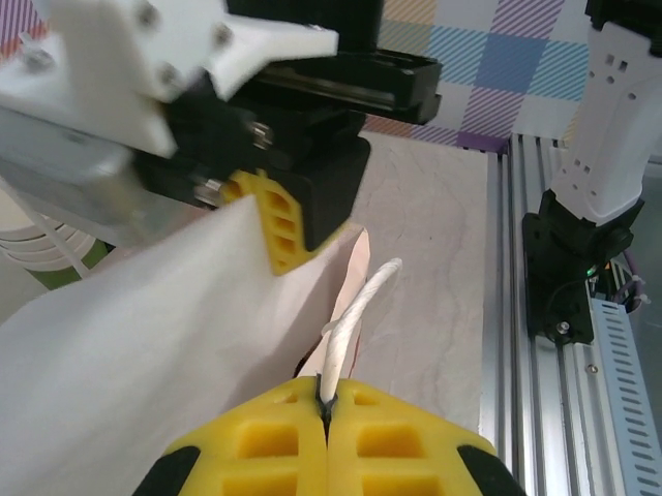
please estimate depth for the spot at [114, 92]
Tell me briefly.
I'd say 7.7 centimeters.
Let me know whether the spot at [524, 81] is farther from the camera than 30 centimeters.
yes
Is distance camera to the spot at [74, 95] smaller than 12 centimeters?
yes
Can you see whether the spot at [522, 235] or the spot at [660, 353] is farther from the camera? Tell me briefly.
Looks like the spot at [522, 235].
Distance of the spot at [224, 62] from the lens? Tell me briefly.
Estimated at 8.6 centimeters.
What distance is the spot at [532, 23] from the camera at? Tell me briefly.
The depth is 60.1 centimeters.
